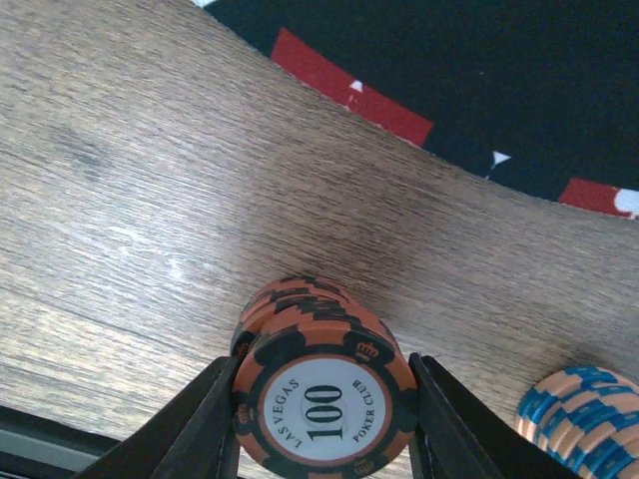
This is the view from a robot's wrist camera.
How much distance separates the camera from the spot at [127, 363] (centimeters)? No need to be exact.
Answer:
The depth is 12 cm.
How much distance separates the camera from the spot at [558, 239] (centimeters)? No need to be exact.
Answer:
The depth is 11 cm.
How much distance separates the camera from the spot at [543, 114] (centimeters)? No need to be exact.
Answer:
The depth is 10 cm.
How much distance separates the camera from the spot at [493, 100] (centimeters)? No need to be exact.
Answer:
The depth is 10 cm.
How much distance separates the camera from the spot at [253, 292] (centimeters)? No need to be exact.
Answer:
The depth is 11 cm.
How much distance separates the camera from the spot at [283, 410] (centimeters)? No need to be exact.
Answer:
The depth is 8 cm.
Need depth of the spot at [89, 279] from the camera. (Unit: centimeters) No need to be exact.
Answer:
About 11 cm from the camera.
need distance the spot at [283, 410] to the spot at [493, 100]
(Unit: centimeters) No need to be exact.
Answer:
roughly 9 cm
